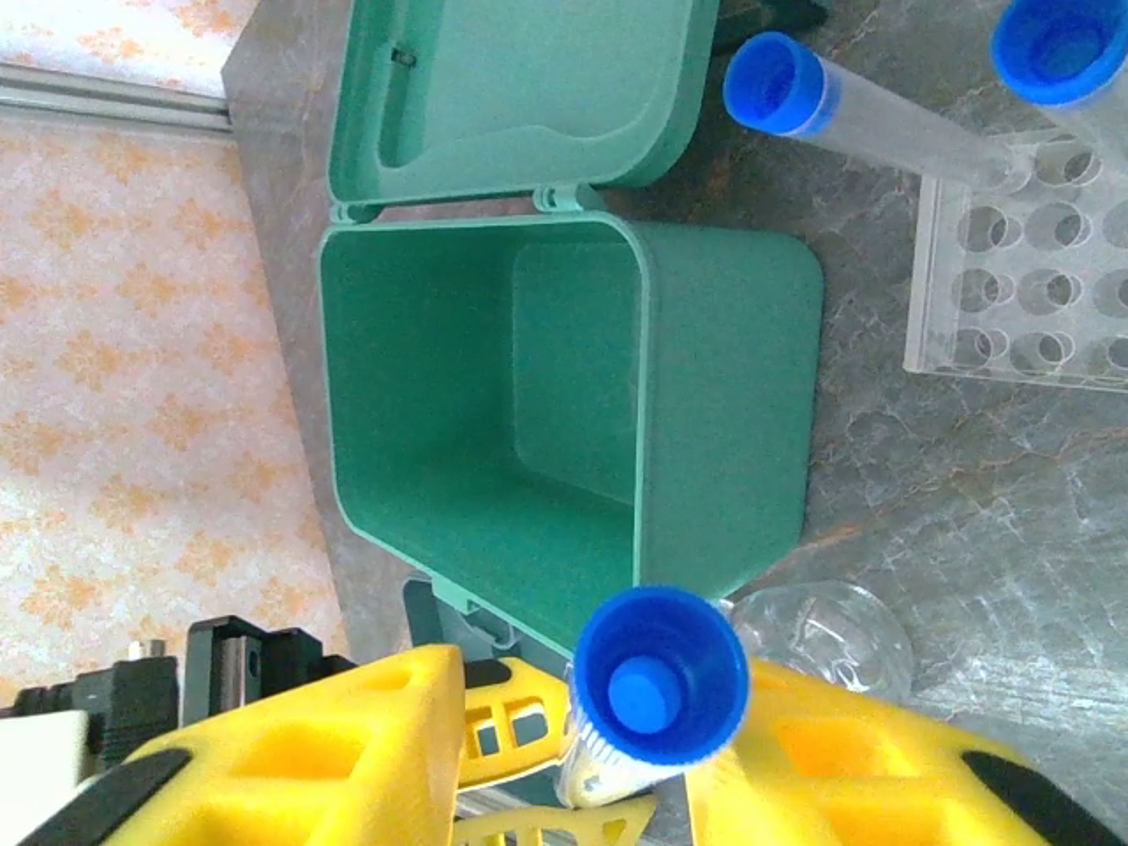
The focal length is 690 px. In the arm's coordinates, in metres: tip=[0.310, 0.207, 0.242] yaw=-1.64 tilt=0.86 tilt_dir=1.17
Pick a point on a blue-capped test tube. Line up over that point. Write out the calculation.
Blue-capped test tube: pixel (788, 92)
Going straight down, the gripper lands at: (1042, 429)
Gap right in the picture ≈ -0.011 m
Gap up in the picture ≈ 0.085 m
Picture right, in the arm's axes = (cos(yaw), sin(yaw)) = (cos(-1.64), sin(-1.64)) = (-0.069, -0.998)
Picture up, in the arm's axes = (-sin(yaw), cos(yaw)) = (0.998, -0.069)
Move = gap right × picture right + gap up × picture up = -0.011 × (-0.069, -0.998) + 0.085 × (0.998, -0.069) = (0.086, 0.005) m
New position = tip + move = (0.310, 0.207) + (0.086, 0.005) = (0.396, 0.212) m
Distance to move = √(0.086² + 0.005²) = 0.086 m
Lined up already (within 0.02 m)? 0.086 ≥ 0.02, so no
